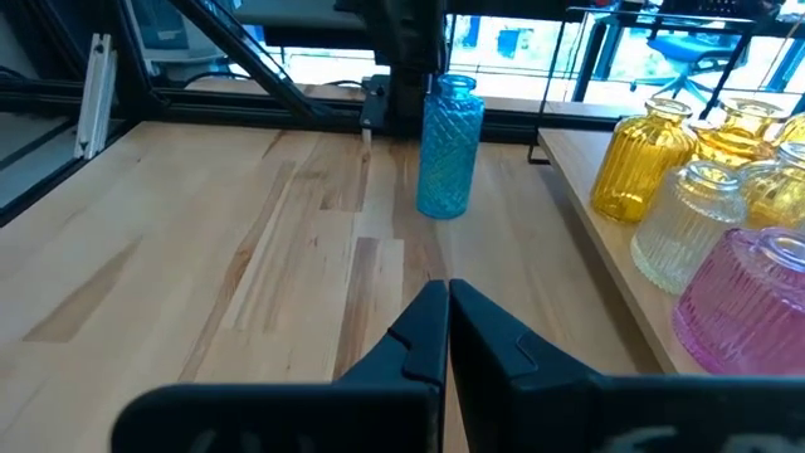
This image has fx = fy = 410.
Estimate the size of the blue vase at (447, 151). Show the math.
Actual size: about 13.7 cm
Endpoints: (438, 218), (458, 76)
Apparent size = sqrt((458 - 438)^2 + (218 - 76)^2) = 143 px
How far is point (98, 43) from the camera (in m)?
0.478
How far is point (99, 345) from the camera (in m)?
0.275
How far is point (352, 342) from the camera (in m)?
0.292
